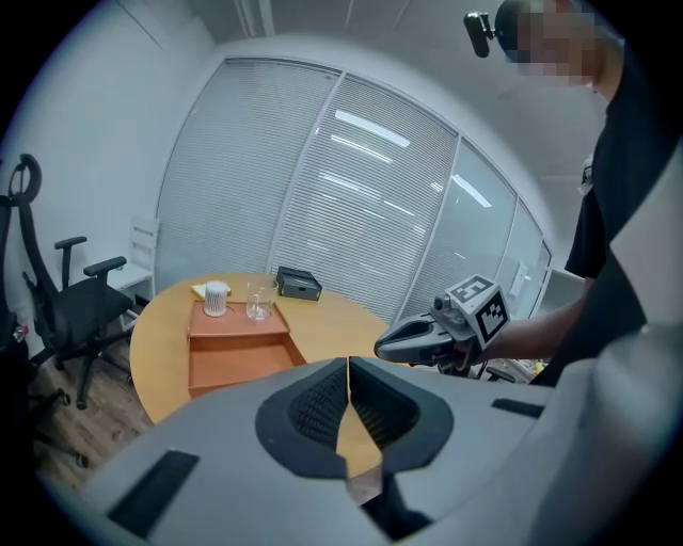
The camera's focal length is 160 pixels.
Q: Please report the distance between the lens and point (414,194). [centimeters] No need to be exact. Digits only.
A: 107
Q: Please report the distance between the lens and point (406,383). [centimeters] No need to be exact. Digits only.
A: 6
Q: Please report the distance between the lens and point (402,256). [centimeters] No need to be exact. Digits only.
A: 118
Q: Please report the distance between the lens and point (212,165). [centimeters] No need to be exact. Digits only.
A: 80
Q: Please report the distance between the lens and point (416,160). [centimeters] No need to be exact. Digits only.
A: 100
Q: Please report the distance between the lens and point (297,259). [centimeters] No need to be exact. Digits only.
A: 108
